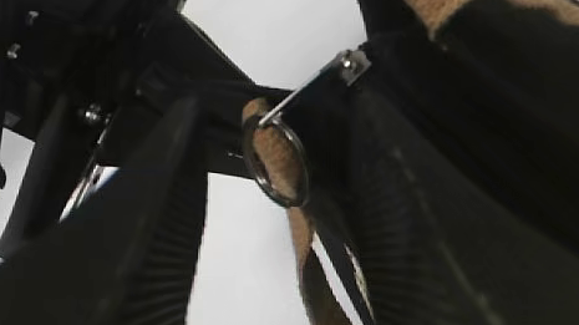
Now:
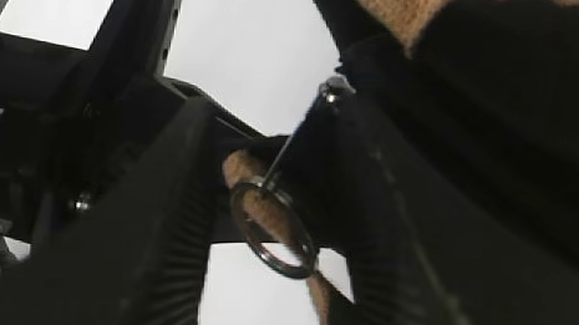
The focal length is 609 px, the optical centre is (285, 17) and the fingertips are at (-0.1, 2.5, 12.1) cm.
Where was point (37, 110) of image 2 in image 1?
[69, 20]
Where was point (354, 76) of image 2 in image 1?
[372, 57]
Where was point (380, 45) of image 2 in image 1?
[400, 39]
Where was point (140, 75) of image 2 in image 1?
[164, 11]
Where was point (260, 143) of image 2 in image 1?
[260, 91]
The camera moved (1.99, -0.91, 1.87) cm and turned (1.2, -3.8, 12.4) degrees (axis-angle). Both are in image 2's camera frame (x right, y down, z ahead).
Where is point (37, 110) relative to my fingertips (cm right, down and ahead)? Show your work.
In image 1: (69, 20)
Lens distortion: small
With the camera's turn undone = (69, 20) rotated by (-1.2, 3.8, -12.4) degrees = (120, 74)
Disparity in x = 120 - 37 = 83 px
Pixels from centre = 120 - 285 = -165 px
Depth = (focal length · move right - pixels from centre · move ahead) / disparity = (609 · 1.99 - (-165) · 1.87) / 83 = (1211.91 - (-308.55)) / 83 = 1520.46 / 83 = 18.3 cm
Right of the camera = (x - centre x) · depth / focal length = (37 - 285) · 18.3 / 609 = -7.5 cm
Down from the camera = (y - centre y) · depth / focal length = (110 - 17) · 18.3 / 609 = 2.8 cm
Offset = (right, down, depth) - fingertips = (-7.5, 2.8, 18.3) - (-0.1, 2.5, 12.1) = (-7.4, 0.3, 6.2) cm
Would closing now pinch that exact spot? no
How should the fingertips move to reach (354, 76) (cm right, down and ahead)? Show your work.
In image 1: (372, 57)
Lens distortion: small
With the camera's turn undone = (372, 57) rotated by (-1.2, 3.8, -12.4) degrees = (422, 46)
Disparity in x = 422 - 354 = 68 px
Pixels from centre = 422 - 285 = 137 px
Depth = (focal length · move right - pixels from centre · move ahead) / disparity = (609 · 1.99 - 137 · 1.87) / 68 = (1211.91 - 256.19) / 68 = 955.72 / 68 = 14.1 cm
Right of the camera = (x - centre x) · depth / focal length = (354 - 285) · 14.1 / 609 = 1.6 cm
Down from the camera = (y - centre y) · depth / focal length = (76 - 17) · 14.1 / 609 = 1.4 cm
Offset = (right, down, depth) - fingertips = (1.6, 1.4, 14.1) - (-0.1, 2.5, 12.1) = (1.7, -1.1, 2.0) cm
Would closing now pinch that exact spot? no
